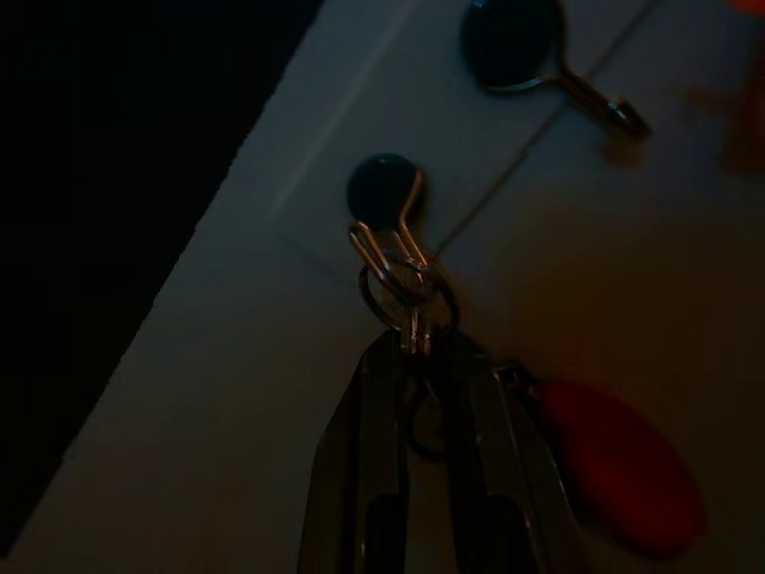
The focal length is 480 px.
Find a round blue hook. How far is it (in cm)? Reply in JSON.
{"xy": [385, 193], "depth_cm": 11.0}
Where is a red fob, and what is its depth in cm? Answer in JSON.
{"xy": [616, 464], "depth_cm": 8.7}
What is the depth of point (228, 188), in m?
0.12
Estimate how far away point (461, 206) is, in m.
0.11
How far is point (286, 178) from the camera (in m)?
0.12
